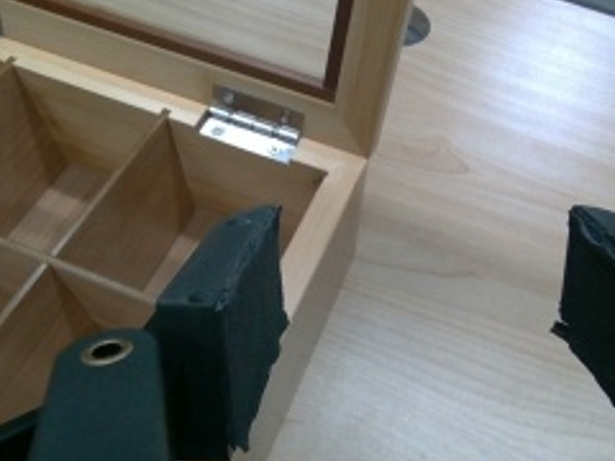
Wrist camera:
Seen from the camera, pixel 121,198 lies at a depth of 214 mm.
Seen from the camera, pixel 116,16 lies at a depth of 227 mm.
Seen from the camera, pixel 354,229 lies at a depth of 245 mm.
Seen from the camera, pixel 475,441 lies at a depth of 225 mm.
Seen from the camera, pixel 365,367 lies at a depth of 243 mm.
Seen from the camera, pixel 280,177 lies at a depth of 221 mm.
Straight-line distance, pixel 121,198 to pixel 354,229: 95 mm.
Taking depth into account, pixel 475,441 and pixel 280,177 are 134 mm apart.
